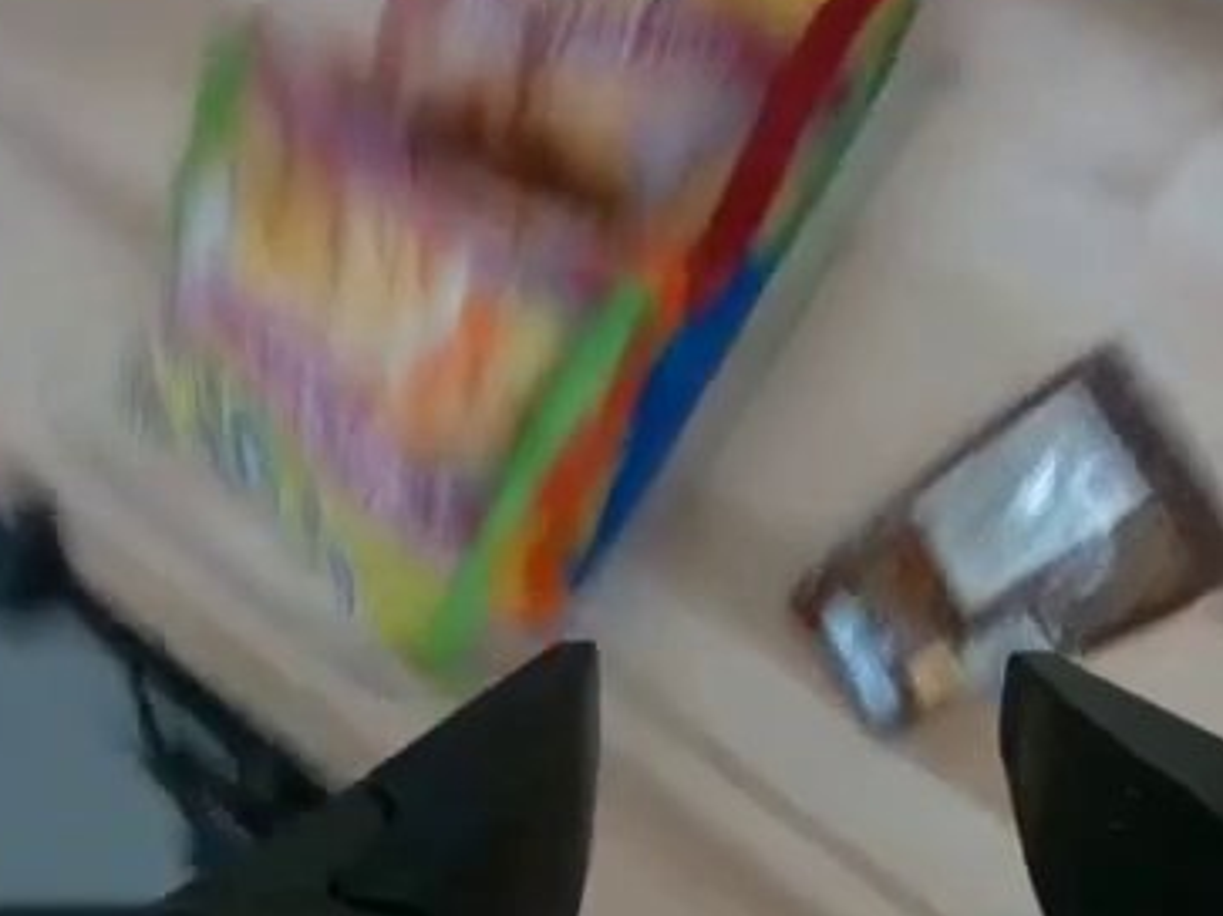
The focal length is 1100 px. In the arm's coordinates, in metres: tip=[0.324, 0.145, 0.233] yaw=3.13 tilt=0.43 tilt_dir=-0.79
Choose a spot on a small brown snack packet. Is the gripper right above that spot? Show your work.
Small brown snack packet: pixel (1059, 533)
Going straight down, the gripper lands at: (984, 520)
Error right in the image ≈ 0.022 m
Error up in the image ≈ -0.004 m
Image right, in the arm's axes = (cos(yaw), sin(yaw)) = (cos(3.13), sin(3.13)) = (-1.000, 0.012)
Image up, in the arm's axes = (-sin(yaw), cos(yaw)) = (-0.012, -1.000)
Move = error right × image right + error up × image up = 0.022 × (-1.000, 0.012) + (-0.004) × (-0.012, -1.000) = (-0.022, 0.004) m
New position = tip + move = (0.324, 0.145) + (-0.022, 0.004) = (0.302, 0.149) m
Distance to move = √((-0.022)² + 0.004²) = 0.022 m
Lined up (within 0.02 m)? 0.022 ≥ 0.02, so no
